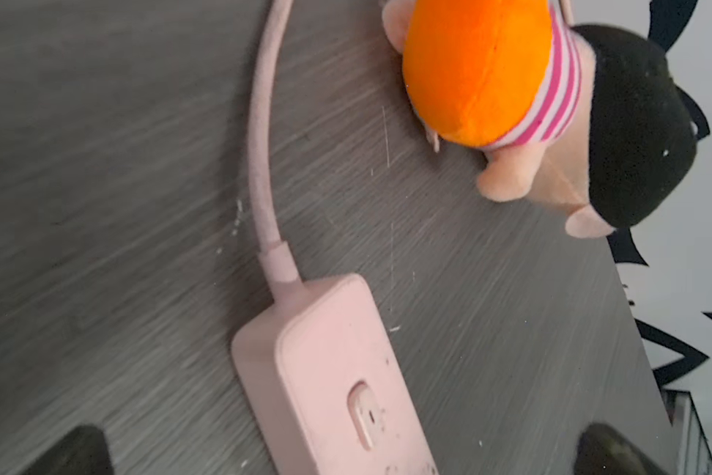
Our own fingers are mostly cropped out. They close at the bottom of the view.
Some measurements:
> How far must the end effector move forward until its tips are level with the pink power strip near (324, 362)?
4.4 cm
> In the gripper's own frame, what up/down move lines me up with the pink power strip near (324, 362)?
2.3 cm down
